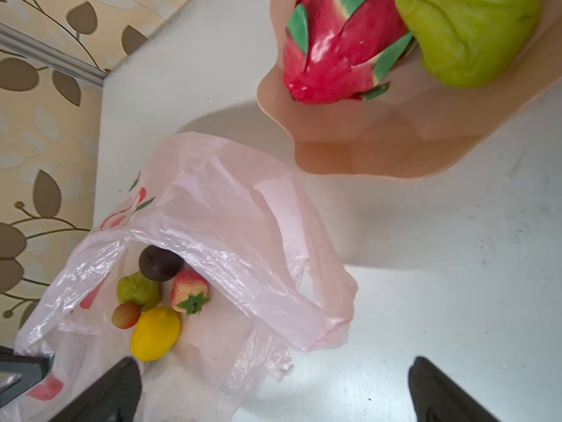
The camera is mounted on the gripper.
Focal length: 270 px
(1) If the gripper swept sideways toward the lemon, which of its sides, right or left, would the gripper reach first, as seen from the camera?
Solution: right
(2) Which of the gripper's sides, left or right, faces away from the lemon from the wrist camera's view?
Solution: right
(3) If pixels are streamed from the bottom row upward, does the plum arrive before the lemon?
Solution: no
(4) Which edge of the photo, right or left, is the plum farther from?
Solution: right
